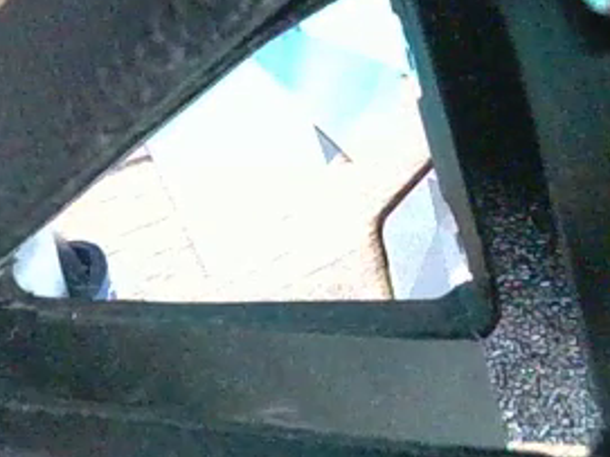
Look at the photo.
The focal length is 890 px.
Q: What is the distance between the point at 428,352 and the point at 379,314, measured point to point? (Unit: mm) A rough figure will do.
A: 8
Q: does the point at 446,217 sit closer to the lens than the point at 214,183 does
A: no
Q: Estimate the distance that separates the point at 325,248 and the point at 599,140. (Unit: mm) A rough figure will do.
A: 132
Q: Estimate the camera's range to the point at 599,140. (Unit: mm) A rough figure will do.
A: 44
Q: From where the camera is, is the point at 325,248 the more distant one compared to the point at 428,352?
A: yes
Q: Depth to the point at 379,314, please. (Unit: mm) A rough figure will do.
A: 84
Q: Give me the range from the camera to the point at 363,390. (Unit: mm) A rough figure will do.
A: 78
